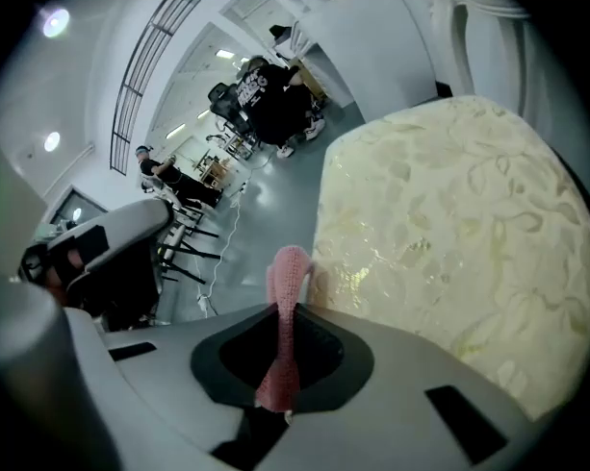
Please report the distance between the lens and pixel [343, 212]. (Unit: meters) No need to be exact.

about 0.12m

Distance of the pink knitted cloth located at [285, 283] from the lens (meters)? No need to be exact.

about 0.10m

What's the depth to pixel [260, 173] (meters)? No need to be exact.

about 1.60m

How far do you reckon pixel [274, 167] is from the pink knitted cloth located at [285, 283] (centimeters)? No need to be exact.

about 151cm

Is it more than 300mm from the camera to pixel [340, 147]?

no

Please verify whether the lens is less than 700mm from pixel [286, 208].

no

